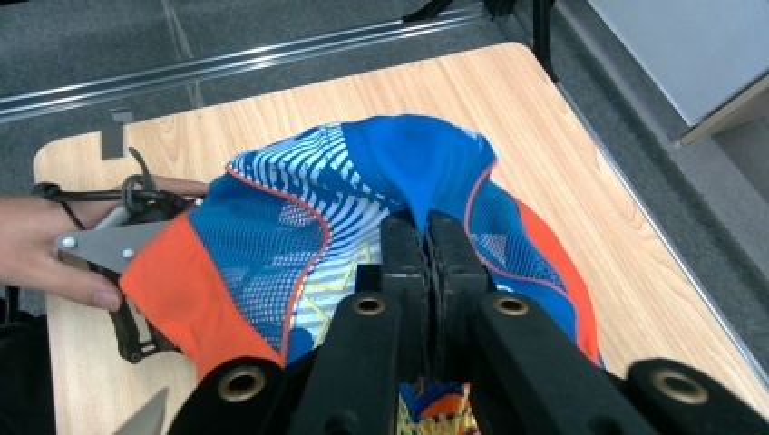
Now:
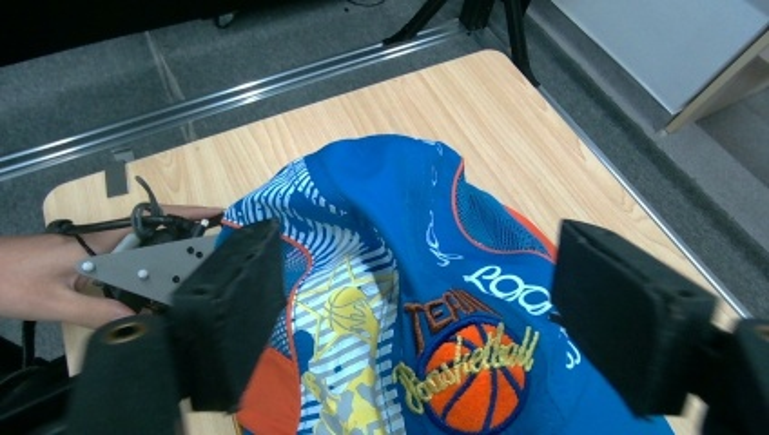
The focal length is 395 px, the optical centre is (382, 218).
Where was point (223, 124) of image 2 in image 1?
[231, 87]
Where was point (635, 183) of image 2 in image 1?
[642, 193]
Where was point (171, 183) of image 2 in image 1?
[169, 151]
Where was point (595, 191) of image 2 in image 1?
[606, 203]
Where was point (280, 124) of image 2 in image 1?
[288, 99]
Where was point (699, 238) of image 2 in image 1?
[698, 254]
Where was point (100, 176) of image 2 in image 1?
[95, 136]
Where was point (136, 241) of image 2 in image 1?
[125, 215]
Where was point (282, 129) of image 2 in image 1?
[289, 105]
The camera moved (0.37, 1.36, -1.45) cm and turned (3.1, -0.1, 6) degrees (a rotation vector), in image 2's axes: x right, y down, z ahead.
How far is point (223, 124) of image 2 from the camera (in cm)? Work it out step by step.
Match in image 1: (231, 87)
Lens distortion: small
Corrected for the turn = (231, 87) rotated by (-3.1, 0.1, -6) degrees = (223, 126)
Disparity in y = 126 - 124 = 2 px, too small to triangulate
Estimated depth ≈ 125.5 cm
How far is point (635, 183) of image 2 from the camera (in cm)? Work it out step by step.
Match in image 1: (642, 193)
Lens distortion: small
Corrected for the turn = (642, 193) rotated by (-3.1, 0.1, -6) degrees = (639, 187)
Disparity in x = 639 - 635 = 4 px, too small to triangulate
Estimated depth ≈ 124.2 cm
